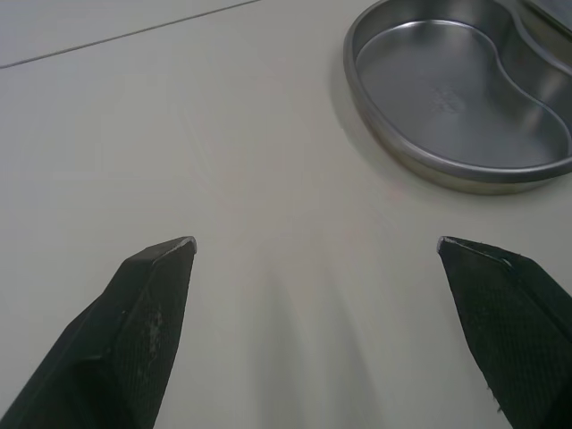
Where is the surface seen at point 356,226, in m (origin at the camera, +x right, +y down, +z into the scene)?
(0.033, 0.006, 0.176)

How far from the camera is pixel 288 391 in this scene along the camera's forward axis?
141 millimetres

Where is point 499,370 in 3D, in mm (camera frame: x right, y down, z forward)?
(44, 32, 73)

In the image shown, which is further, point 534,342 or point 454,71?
point 454,71

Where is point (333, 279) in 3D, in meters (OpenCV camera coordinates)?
(0.020, 0.030, 0.164)

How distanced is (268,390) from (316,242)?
0.070m

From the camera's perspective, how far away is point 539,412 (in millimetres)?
62

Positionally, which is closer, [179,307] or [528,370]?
[528,370]

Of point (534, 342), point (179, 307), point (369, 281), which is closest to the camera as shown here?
point (534, 342)

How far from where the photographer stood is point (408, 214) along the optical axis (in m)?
0.176

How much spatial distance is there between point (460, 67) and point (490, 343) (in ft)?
0.690

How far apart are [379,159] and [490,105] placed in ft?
0.263

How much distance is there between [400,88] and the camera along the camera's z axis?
0.738ft

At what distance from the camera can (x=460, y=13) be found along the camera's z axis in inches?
9.81

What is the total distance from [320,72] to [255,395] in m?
0.204

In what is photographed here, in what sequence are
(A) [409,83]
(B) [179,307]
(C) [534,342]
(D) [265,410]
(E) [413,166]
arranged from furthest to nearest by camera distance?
1. (A) [409,83]
2. (E) [413,166]
3. (D) [265,410]
4. (B) [179,307]
5. (C) [534,342]

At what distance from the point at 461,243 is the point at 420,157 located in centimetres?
9.0

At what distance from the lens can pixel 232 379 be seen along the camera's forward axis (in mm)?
145

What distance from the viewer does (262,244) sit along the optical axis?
0.582ft

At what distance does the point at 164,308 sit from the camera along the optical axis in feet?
0.244

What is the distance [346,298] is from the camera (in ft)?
0.521

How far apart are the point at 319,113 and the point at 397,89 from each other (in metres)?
0.052
